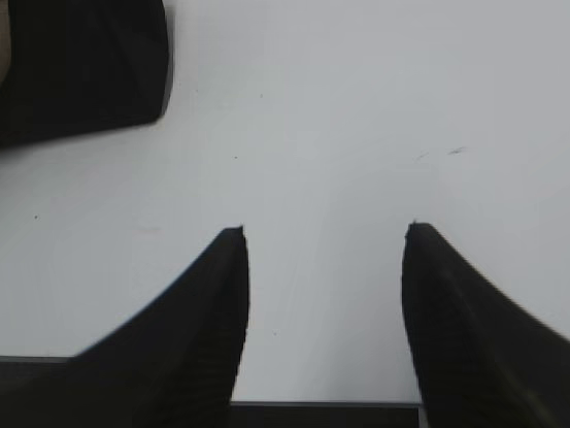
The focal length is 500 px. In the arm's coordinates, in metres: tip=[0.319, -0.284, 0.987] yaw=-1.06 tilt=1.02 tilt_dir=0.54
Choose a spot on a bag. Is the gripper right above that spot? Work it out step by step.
Bag: at (90, 48)
Going straight down, the gripper lands at: (342, 409)
Error right in the picture ≈ -0.175 m
Error up in the picture ≈ 0.234 m
Picture right, in the arm's axes = (cos(yaw), sin(yaw)) = (cos(-1.06), sin(-1.06)) = (0.489, -0.872)
Picture up, in the arm's axes = (-sin(yaw), cos(yaw)) = (0.872, 0.489)
Move = error right × picture right + error up × picture up = -0.175 × (0.489, -0.872) + 0.234 × (0.872, 0.489) = (0.118, 0.267) m
Goal = tip + move = (0.319, -0.284) + (0.118, 0.267) = (0.437, -0.017) m
Distance to move = √(0.118² + 0.267²) = 0.292 m
Lined up (within 0.02 m)? 0.292 ≥ 0.02, so no
